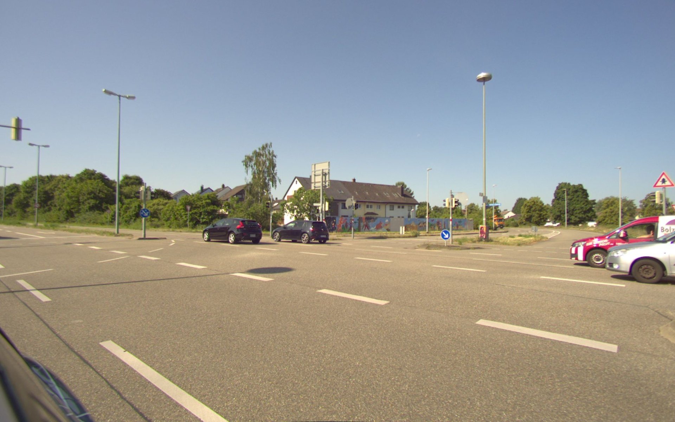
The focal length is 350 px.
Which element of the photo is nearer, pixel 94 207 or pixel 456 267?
pixel 456 267

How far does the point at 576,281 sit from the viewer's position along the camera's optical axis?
8.05 m

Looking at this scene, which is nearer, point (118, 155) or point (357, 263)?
point (357, 263)

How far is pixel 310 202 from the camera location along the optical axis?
1777 inches

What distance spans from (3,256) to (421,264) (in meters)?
14.9

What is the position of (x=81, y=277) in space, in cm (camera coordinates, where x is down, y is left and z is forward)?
(157, 600, 838)

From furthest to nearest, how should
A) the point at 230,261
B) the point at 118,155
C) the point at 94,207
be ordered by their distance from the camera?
the point at 94,207
the point at 118,155
the point at 230,261

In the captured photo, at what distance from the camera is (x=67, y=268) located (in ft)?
32.1

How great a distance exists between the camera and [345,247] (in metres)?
20.0

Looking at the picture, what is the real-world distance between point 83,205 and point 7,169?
13.2 m

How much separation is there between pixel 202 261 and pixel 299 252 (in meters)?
4.60

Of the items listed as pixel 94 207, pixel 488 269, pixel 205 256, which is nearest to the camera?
pixel 488 269

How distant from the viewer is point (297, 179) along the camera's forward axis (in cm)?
7795

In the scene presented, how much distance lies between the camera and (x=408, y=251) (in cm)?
1794

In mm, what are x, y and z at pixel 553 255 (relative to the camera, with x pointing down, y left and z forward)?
(2079, -10341, 16390)

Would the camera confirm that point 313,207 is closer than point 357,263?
No

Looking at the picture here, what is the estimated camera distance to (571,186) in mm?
79040

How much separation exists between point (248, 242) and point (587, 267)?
14.7 metres

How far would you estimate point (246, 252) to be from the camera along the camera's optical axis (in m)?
14.0

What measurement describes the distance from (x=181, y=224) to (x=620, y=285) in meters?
48.4

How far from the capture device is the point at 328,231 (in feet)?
67.5

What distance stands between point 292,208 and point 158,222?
26.9 meters

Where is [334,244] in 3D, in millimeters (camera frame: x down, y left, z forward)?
(2067, -129, 21682)
